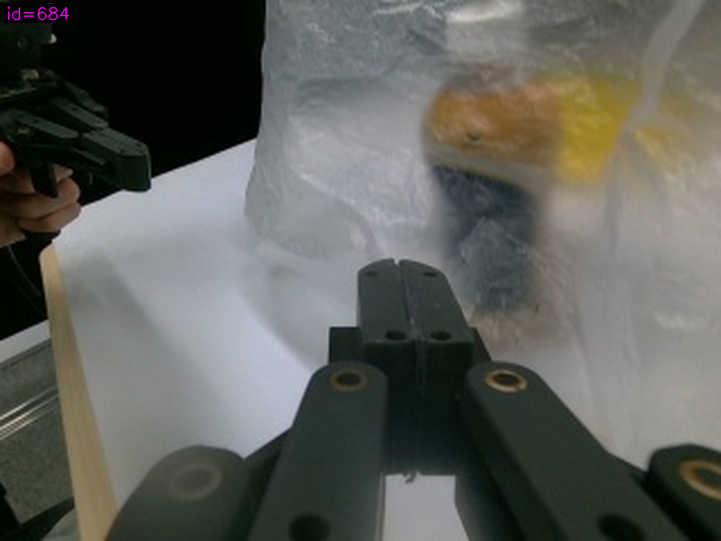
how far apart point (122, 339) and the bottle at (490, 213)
Approx. 0.265 m.
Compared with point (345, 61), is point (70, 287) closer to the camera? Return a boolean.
False
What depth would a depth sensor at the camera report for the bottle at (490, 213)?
Approx. 0.204 m.
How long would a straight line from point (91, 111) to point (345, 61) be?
Approx. 0.178 m.
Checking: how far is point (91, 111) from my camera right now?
Approx. 0.291 m.
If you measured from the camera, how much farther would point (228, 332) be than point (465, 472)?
Approx. 0.245 m.
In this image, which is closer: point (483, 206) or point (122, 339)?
Point (483, 206).
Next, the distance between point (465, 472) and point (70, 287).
Approx. 0.415 m.
